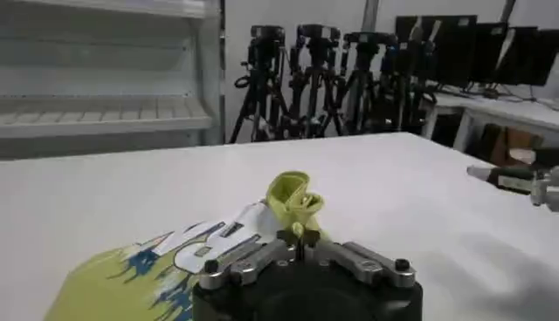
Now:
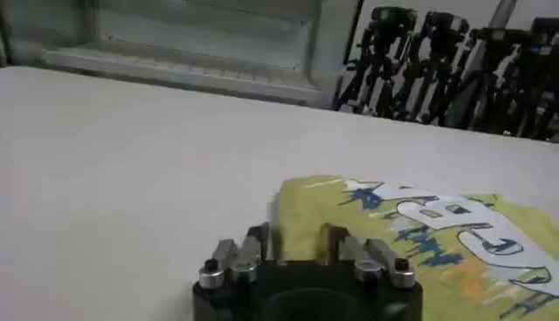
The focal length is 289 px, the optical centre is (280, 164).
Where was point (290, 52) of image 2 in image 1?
[177, 79]
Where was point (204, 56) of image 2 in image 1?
[83, 97]
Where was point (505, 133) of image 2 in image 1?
[387, 122]
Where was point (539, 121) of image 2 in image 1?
[412, 105]
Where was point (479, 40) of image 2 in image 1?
[351, 43]
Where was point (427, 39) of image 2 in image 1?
[305, 49]
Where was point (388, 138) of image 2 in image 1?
[249, 166]
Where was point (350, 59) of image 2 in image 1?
[238, 77]
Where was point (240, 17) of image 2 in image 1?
[116, 51]
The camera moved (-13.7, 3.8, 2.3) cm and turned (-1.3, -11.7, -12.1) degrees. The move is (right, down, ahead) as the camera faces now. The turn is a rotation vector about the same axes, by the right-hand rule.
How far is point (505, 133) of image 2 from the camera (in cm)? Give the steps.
Match in image 1: (387, 122)
Lens distortion: small
With the camera's turn undone = (387, 122) rotated by (1.3, 11.7, 12.1) degrees = (469, 143)
Parallax in x = 469 - 505 = -36 px
Pixels from centre = 469 - 280 = 189 px
Depth = (focal length × move right - pixels from centre × move ahead) / parallax = (289 × (-13.7) - 189 × 2.3) / (-36) = (-3959.3 - 434.7) / (-36) = -4394 / (-36) = 122.1 cm
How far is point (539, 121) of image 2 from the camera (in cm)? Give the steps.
Match in image 1: (412, 105)
Lens distortion: small
With the camera's turn undone = (412, 105) rotated by (1.3, 11.7, 12.1) degrees = (504, 130)
Parallax in x = 504 - 539 = -35 px
Pixels from centre = 504 - 280 = 224 px
Depth = (focal length × move right - pixels from centre × move ahead) / parallax = (289 × (-13.7) - 224 × 2.3) / (-35) = (-3959.3 - 515.2) / (-35) = -4474.5 / (-35) = 127.8 cm
